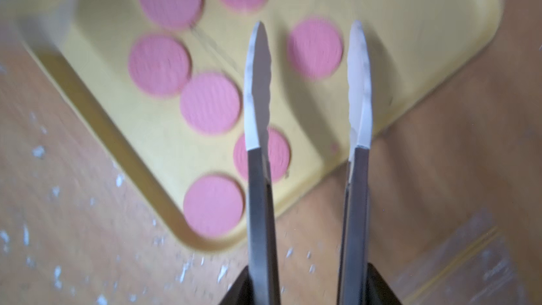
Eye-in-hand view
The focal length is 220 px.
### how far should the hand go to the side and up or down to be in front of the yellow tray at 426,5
Right 9.9 cm, up 10.7 cm.

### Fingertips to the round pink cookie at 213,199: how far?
9.9 cm.

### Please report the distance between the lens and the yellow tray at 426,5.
17.9 cm.

